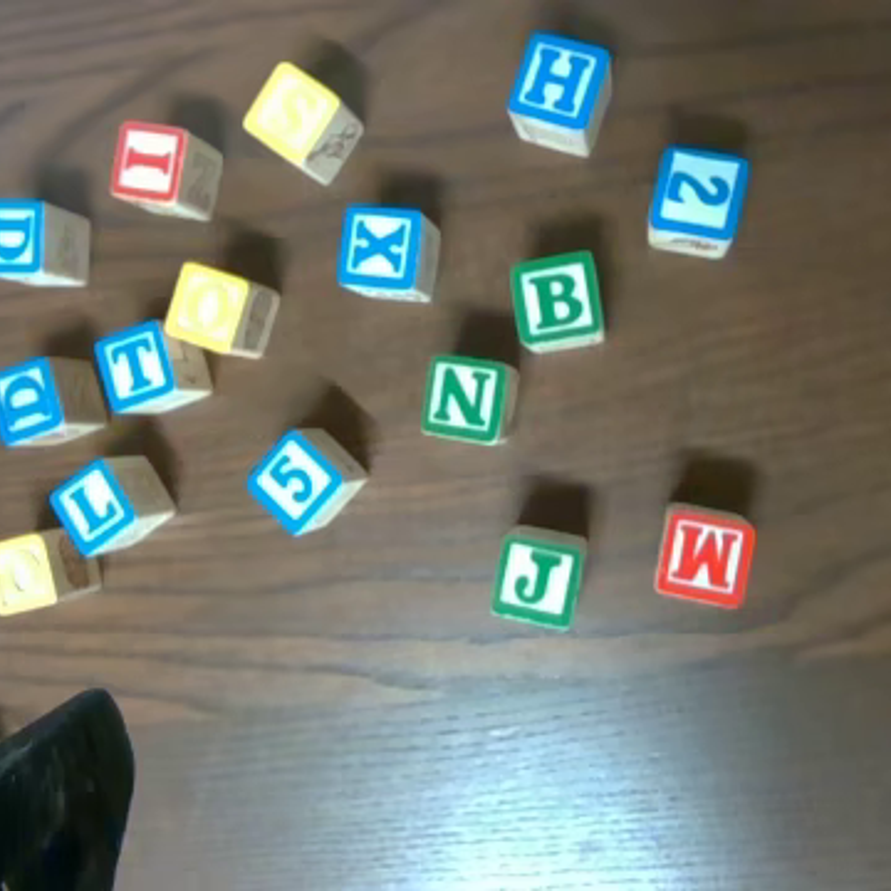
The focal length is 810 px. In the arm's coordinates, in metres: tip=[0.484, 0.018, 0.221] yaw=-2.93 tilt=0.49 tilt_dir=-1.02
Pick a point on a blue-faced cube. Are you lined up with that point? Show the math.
Blue-faced cube: pixel (701, 186)
Going straight down, the gripper lands at: (595, 549)
Offset right in the image ~ 0.039 m
Offset up in the image ~ 0.130 m
Image right, in the arm's axes = (cos(yaw), sin(yaw)) = (cos(-2.93), sin(-2.93)) = (-0.978, -0.210)
Image up, in the arm's axes = (-sin(yaw), cos(yaw)) = (0.210, -0.978)
Move = offset right * image right + offset up * image up = 0.039 * (-0.978, -0.210) + 0.130 * (0.210, -0.978) = (-0.011, -0.135) m
Target = tip + move = (0.484, 0.018) + (-0.011, -0.135) = (0.473, -0.117) m
Length of the move = sqrt((-0.011)**2 + (-0.135)**2) = 0.135 m
Lined up (within 0.02 m)? 0.135 >= 0.02, so no
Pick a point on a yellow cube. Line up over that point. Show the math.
Yellow cube: pixel (40, 570)
Going straight down, the gripper lands at: (595, 549)
Offset right in the image ~ -0.226 m
Offset up in the image ~ -0.011 m
Image right, in the arm's axes = (cos(yaw), sin(yaw)) = (cos(-2.93), sin(-2.93)) = (-0.978, -0.210)
Image up, in the arm's axes = (-sin(yaw), cos(yaw)) = (0.210, -0.978)
Move = offset right * image right + offset up * image up = -0.226 * (-0.978, -0.210) + (-0.011) * (0.210, -0.978) = (0.219, 0.058) m
Target = tip + move = (0.484, 0.018) + (0.219, 0.058) = (0.703, 0.076) m
Length of the move = sqrt(0.219**2 + 0.058**2) = 0.227 m
Lined up before the move (within 0.02 m)? 0.227 >= 0.02, so no
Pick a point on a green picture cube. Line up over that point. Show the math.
Green picture cube: pixel (553, 283)
Going straight down, the gripper lands at: (595, 549)
Offset right in the image ~ -0.013 m
Offset up in the image ~ 0.098 m
Image right, in the arm's axes = (cos(yaw), sin(yaw)) = (cos(-2.93), sin(-2.93)) = (-0.978, -0.210)
Image up, in the arm's axes = (-sin(yaw), cos(yaw)) = (0.210, -0.978)
Move = offset right * image right + offset up * image up = -0.013 * (-0.978, -0.210) + 0.098 * (0.210, -0.978) = (0.033, -0.093) m
Target = tip + move = (0.484, 0.018) + (0.033, -0.093) = (0.517, -0.075) m
Length of the move = sqrt(0.033**2 + (-0.093)**2) = 0.099 m
Lined up before the move (within 0.02 m)? 0.099 >= 0.02, so no
